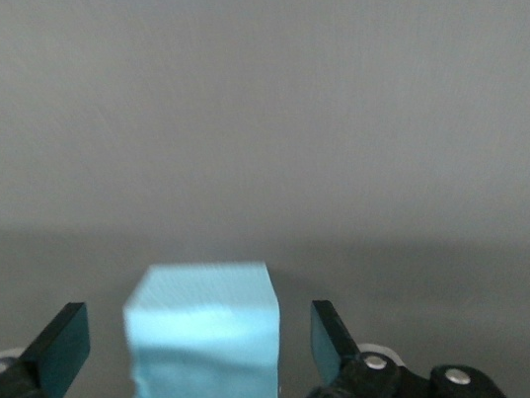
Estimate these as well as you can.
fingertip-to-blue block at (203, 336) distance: 5 millimetres.
